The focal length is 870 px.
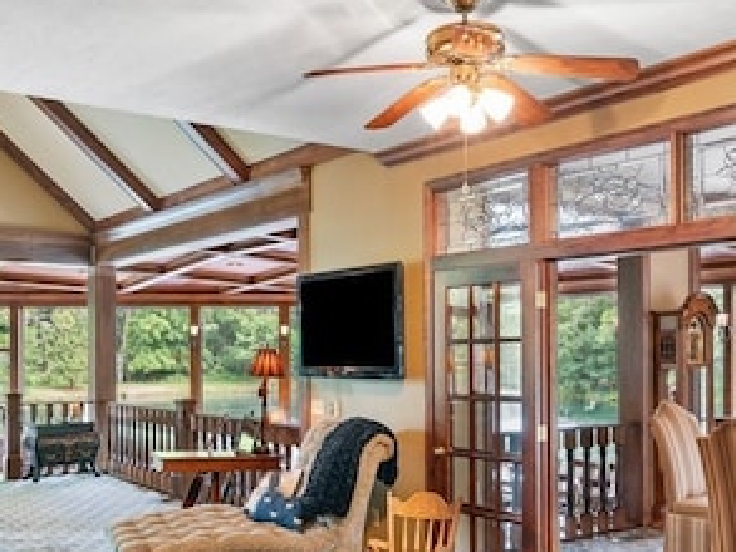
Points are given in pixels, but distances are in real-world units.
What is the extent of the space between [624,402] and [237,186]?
3733 mm

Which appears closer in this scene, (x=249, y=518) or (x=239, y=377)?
(x=249, y=518)

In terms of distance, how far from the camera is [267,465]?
6.03 meters

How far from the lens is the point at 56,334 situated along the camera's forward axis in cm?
1451

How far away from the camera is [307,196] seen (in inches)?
260

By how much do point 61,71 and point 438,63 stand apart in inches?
74.6

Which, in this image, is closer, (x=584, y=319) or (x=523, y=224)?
(x=523, y=224)

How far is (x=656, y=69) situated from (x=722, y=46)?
32 cm

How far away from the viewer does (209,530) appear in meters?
4.88

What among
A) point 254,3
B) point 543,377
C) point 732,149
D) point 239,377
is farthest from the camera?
point 239,377

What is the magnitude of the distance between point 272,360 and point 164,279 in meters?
5.17

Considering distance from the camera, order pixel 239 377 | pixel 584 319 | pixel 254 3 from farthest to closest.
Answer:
pixel 239 377, pixel 584 319, pixel 254 3

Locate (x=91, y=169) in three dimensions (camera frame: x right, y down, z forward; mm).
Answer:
(-2950, -1118, 9273)

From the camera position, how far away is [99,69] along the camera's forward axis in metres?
4.05

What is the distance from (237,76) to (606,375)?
7.53 metres

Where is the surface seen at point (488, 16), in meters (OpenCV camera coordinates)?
(0.46, -1.00, 3.50)

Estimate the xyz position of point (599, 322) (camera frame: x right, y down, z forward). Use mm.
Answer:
(2865, 603, 10936)

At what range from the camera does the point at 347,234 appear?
620 centimetres

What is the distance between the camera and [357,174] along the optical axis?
6.12 meters

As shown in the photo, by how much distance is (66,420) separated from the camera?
10.8 metres

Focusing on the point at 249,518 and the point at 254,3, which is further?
the point at 249,518

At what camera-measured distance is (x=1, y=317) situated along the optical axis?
521 inches

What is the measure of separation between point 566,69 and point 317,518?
10.1 ft
